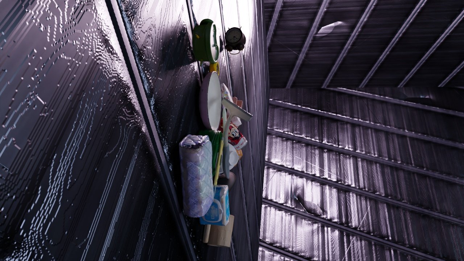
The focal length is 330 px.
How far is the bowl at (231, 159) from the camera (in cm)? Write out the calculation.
Opposite edges: (232, 145), (220, 173)
Real size parallel to the image plane ≈ 10.6 cm
Size in pixels = sqrt((232 - 220)^2 + (173 - 145)^2) = 30 px
Depth = focal length * real size / size in pixels = 330 * 10.6 / 30 = 116.6 cm
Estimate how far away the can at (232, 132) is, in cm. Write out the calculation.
Opposite edges: (221, 118), (245, 146)
Real size parallel to the image plane ≈ 12.8 cm
Size in pixels = sqrt((245 - 221)^2 + (146 - 118)^2) = 37 px
Depth = focal length * real size / size in pixels = 330 * 12.8 / 37 = 114.2 cm
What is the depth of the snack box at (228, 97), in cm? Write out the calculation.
Opposite edges: (223, 83), (238, 126)
Real size parallel to the image plane ≈ 17.3 cm
Size in pixels = sqrt((238 - 223)^2 + (126 - 83)^2) = 46 px
Depth = focal length * real size / size in pixels = 330 * 17.3 / 46 = 124.1 cm
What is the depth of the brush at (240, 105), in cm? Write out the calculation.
Opposite edges: (237, 98), (236, 127)
Real size parallel to the image plane ≈ 12.2 cm
Size in pixels = sqrt((237 - 236)^2 + (127 - 98)^2) = 29 px
Depth = focal length * real size / size in pixels = 330 * 12.2 / 29 = 138.8 cm
